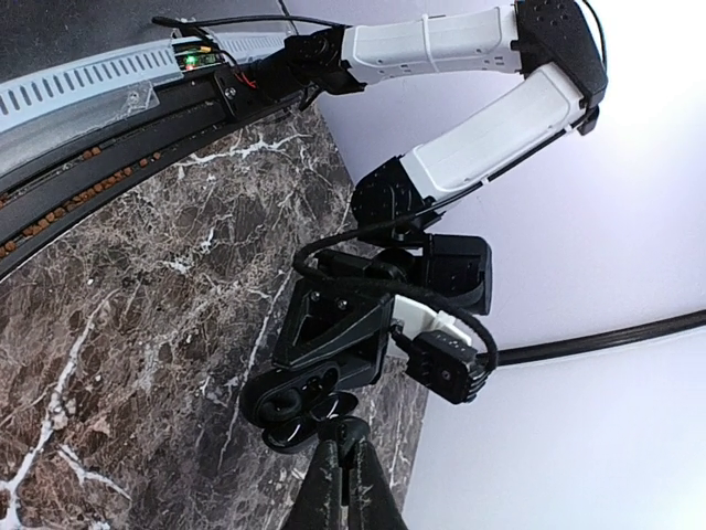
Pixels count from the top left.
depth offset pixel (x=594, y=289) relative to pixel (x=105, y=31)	461 millimetres
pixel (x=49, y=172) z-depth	216 millimetres
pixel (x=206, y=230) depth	357 millimetres
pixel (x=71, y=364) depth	211 millimetres
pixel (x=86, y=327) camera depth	229 millimetres
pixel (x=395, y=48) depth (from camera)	357 millimetres
